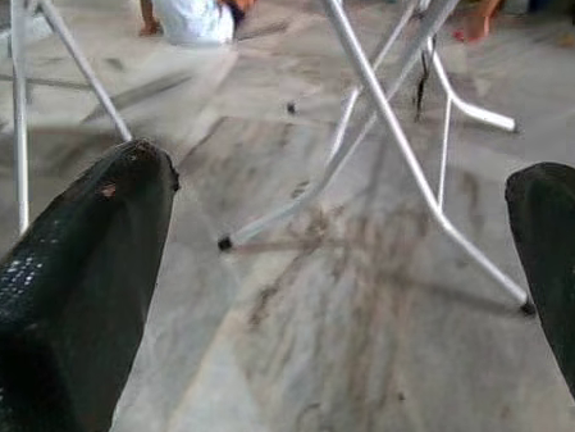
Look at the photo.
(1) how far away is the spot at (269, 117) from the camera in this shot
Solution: 137.3 centimeters.
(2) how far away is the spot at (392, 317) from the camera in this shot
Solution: 92.7 centimeters.
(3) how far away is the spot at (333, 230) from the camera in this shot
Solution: 107.8 centimeters.
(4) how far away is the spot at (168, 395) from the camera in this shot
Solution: 87.2 centimeters.
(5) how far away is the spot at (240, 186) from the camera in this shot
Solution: 119.2 centimeters.
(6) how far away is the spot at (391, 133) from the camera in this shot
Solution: 80.7 centimeters.
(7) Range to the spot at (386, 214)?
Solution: 109.8 centimeters.
